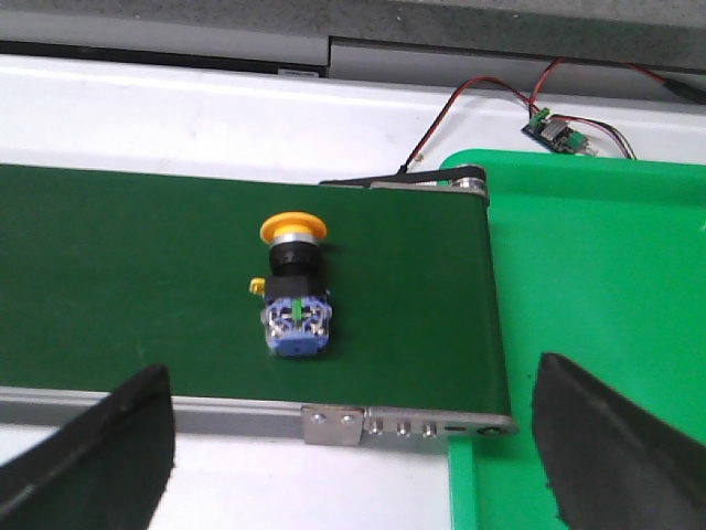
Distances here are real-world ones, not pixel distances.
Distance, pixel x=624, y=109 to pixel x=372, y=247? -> About 327 mm
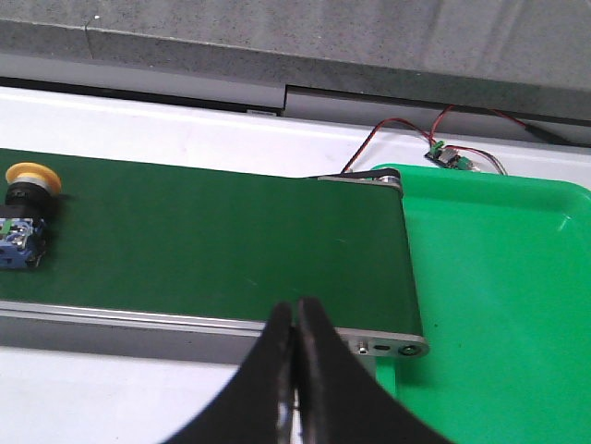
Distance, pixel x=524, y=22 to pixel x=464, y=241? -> About 356 mm
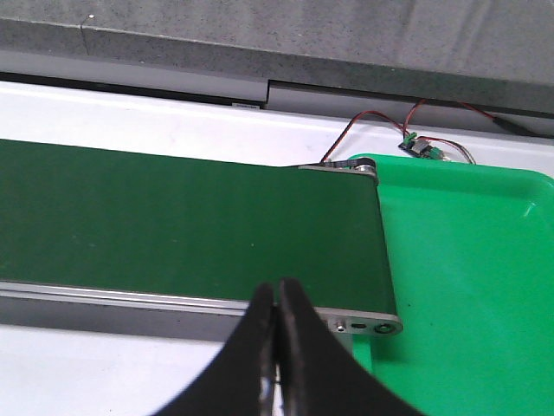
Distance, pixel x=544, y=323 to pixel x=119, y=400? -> About 375 mm
